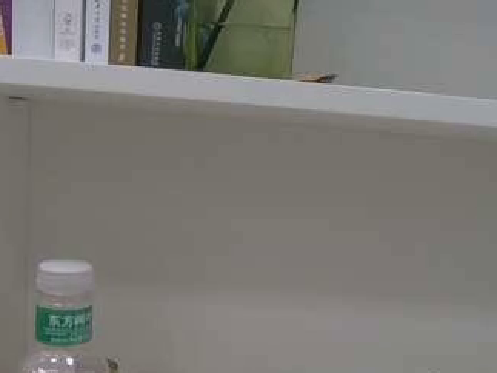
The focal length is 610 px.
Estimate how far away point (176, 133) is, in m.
0.63
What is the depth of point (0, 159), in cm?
55.6
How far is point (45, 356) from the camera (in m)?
0.44
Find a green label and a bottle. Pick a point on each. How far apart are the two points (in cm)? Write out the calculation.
Green label: at (59, 327), depth: about 43.9 cm
Bottle: at (243, 13), depth: about 49.9 cm
Gap across the image: about 28.4 cm
Depth gap = 49.9 - 43.9 = 6.0 cm
Total distance = sqrt(gap across the image^2 + depth gap^2) = sqrt(28.4^2 + 6.0^2) = 29.0 cm
